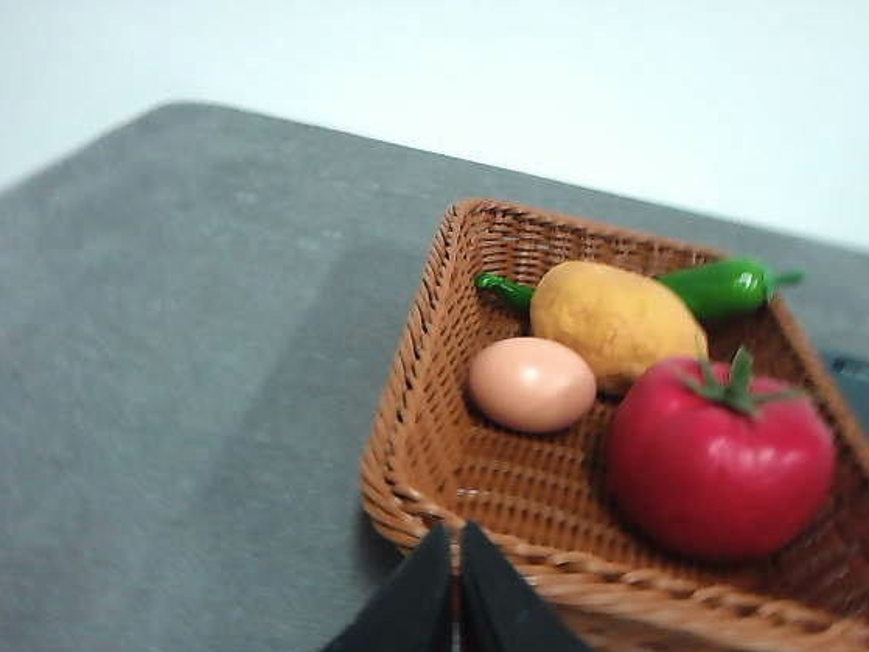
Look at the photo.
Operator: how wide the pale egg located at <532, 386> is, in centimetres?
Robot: 6.0
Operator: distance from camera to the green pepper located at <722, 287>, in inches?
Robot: 15.1
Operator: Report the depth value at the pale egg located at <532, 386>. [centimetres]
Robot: 30.7
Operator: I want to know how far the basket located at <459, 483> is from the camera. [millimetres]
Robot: 292
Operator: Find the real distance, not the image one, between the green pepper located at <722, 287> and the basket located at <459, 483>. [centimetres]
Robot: 19.3
